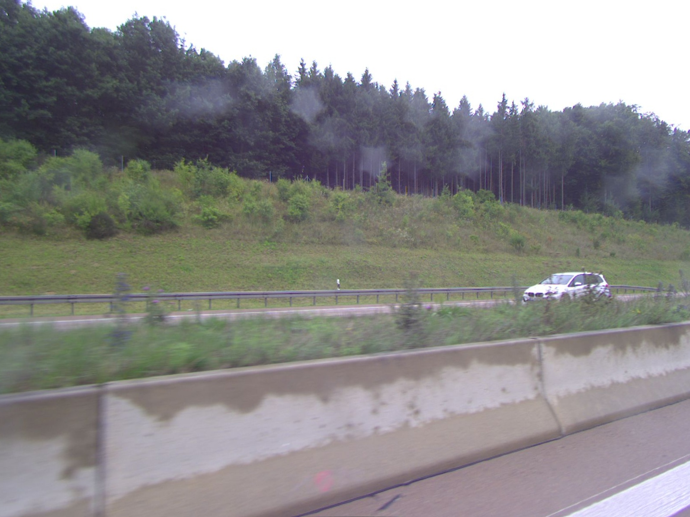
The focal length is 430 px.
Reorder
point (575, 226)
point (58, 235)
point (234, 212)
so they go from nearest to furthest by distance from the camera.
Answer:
1. point (58, 235)
2. point (234, 212)
3. point (575, 226)

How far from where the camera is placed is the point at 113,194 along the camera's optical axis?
3056 cm

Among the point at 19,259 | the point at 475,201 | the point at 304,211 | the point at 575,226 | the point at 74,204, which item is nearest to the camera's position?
the point at 19,259

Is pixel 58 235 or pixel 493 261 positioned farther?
pixel 493 261

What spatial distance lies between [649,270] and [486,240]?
2398cm

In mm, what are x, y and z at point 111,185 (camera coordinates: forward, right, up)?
(31826, -17047, 5155)

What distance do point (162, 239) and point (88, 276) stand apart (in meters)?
6.63

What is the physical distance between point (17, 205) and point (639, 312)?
3281cm

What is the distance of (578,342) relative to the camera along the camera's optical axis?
14.1 feet

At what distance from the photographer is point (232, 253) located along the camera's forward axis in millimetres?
29584

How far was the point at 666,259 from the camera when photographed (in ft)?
199

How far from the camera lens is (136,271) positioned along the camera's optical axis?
24629mm

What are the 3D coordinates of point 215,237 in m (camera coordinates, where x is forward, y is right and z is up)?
(31.53, -9.48, 1.49)

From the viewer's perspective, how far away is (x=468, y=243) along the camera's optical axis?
144ft

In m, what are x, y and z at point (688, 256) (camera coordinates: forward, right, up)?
(66.13, 54.80, 0.27)

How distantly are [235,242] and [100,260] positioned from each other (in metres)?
9.01

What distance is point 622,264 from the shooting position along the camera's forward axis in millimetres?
51912

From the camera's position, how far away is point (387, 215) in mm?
45640

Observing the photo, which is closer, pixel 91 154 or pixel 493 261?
pixel 91 154

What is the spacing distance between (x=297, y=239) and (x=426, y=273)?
35.4 ft

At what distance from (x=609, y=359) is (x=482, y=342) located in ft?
5.82

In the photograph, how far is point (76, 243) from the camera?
85.7 feet

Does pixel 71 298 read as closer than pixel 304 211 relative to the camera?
Yes
